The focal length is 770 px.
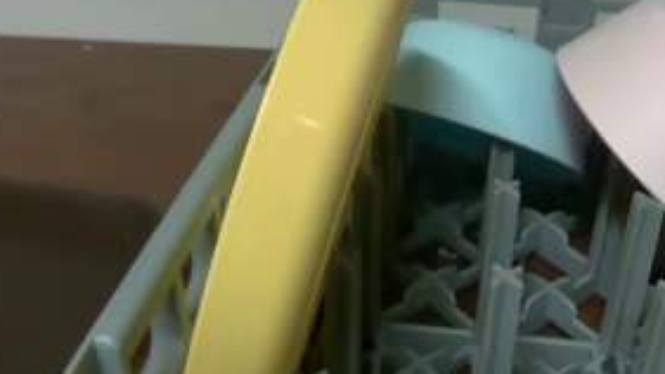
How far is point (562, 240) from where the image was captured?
1.213ft

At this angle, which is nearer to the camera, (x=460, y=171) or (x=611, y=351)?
(x=611, y=351)

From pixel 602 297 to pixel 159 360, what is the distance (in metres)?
0.212

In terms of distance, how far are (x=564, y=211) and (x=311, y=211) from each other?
257 mm

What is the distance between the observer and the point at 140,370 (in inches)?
9.45

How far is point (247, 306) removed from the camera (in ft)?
0.560

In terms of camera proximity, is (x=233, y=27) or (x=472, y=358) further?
(x=233, y=27)

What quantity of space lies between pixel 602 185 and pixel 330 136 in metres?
0.209

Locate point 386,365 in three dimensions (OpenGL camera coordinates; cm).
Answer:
(2.3, -7.3, -31.5)

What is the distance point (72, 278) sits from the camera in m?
0.384

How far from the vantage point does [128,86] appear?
562mm

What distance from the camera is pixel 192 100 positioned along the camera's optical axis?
54.3 centimetres

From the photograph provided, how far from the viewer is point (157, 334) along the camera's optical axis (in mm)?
248

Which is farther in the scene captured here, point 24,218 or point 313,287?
point 24,218

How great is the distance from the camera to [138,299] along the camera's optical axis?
22.0 cm

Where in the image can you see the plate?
(289, 190)

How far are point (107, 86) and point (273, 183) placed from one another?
0.427 metres

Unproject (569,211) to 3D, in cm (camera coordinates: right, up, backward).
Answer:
(12.4, -1.3, -39.0)
